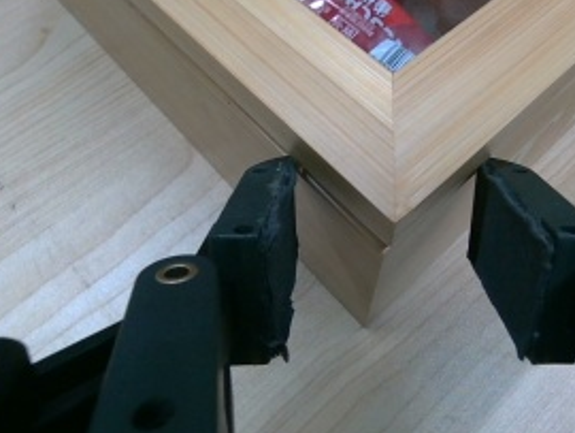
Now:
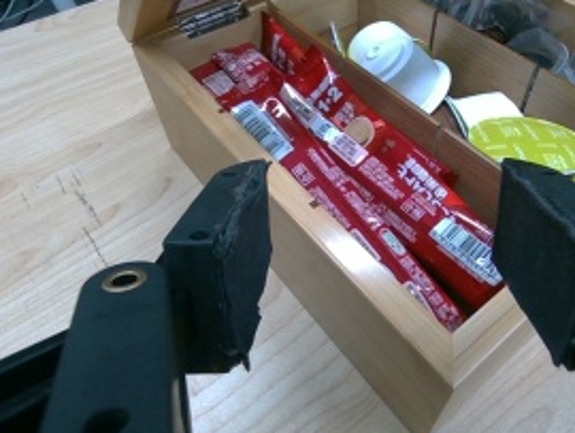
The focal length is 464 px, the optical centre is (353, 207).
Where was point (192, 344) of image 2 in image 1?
on the gripper
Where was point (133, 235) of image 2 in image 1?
[0, 101]
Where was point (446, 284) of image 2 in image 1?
hidden
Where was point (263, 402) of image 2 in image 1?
hidden
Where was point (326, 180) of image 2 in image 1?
out of view
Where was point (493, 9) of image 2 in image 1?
out of view
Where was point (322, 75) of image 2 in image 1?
out of view
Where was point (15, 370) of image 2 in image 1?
on the gripper
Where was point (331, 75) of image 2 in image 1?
out of view
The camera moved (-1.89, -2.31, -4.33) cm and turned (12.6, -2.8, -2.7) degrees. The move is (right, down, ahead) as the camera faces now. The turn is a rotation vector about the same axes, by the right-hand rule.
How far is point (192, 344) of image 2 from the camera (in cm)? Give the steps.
In image 1: it moves with the camera, so can't triangulate
Depth by eye ~ 7.9 cm
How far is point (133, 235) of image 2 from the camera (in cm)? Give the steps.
In image 1: (0, 101)
Lens distortion: small
Without the rotation = (0, 101) rotated by (-12.6, 2.8, 2.7) degrees = (46, 192)
Disparity in x = 46 - 133 = -87 px
Pixels from centre = 46 - 353 = -307 px
Depth = (focal length * move right - pixels from centre * move ahead) / disparity = (464 * (-1.89) - (-307) * (-4.33)) / (-87) = (-876.96 - 1329.31) / (-87) = -2206.27 / (-87) = 25.4 cm
